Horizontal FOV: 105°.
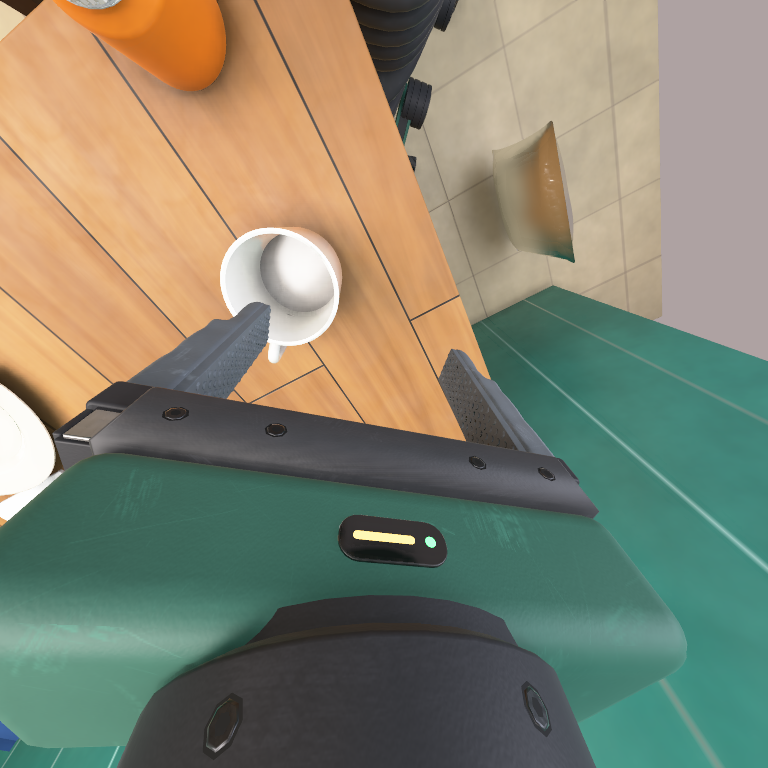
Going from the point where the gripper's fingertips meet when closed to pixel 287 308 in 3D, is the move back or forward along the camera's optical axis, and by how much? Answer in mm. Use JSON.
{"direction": "forward", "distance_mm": 173}

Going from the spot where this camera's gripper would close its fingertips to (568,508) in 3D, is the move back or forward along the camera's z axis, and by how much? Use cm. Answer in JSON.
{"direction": "back", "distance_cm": 11.3}

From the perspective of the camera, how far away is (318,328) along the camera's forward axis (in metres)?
0.286

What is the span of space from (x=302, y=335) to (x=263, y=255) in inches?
4.49

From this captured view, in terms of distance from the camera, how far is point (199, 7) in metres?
0.205

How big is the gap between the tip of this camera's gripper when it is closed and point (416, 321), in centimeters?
21.5

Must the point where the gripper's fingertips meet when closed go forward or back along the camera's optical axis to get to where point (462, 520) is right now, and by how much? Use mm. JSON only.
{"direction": "back", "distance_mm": 126}

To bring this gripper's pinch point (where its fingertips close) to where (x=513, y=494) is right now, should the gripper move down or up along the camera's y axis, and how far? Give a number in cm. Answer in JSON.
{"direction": "down", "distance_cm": 5.0}

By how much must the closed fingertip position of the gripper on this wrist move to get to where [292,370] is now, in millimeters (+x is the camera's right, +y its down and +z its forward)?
(-112, 5, 221)

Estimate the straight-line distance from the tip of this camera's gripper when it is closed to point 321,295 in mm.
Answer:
197

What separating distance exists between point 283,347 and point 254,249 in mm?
103

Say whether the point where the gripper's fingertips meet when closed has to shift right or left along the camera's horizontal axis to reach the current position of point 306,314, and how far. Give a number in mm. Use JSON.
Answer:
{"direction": "left", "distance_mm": 79}

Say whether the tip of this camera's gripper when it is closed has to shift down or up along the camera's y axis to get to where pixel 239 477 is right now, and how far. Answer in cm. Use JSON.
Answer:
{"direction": "down", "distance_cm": 4.1}

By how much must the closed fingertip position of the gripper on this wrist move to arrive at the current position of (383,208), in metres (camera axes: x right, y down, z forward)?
(0.013, -0.166, 0.135)

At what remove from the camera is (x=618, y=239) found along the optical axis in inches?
47.55

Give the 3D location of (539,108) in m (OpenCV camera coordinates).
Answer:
(0.519, -0.920, 0.984)

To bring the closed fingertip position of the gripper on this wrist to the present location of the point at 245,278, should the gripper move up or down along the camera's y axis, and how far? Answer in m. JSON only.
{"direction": "up", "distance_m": 0.081}

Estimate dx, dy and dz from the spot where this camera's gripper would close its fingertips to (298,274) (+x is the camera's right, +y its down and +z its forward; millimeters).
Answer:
(-84, -102, 155)

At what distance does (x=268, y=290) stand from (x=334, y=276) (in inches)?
5.18

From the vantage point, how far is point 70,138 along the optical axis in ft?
0.894
